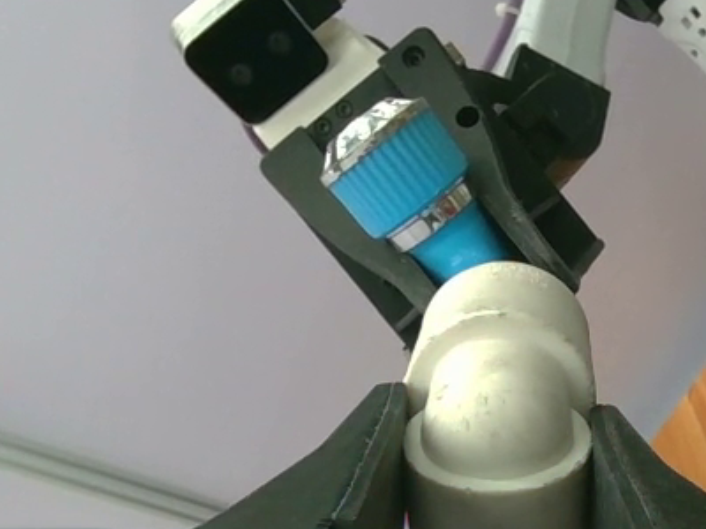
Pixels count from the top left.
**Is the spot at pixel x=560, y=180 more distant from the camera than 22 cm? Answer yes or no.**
Yes.

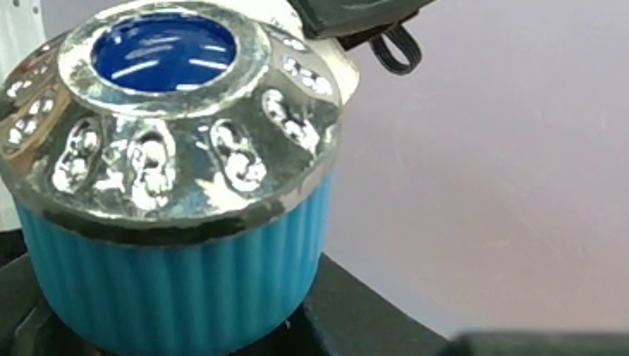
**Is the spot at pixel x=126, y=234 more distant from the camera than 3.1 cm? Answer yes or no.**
Yes.

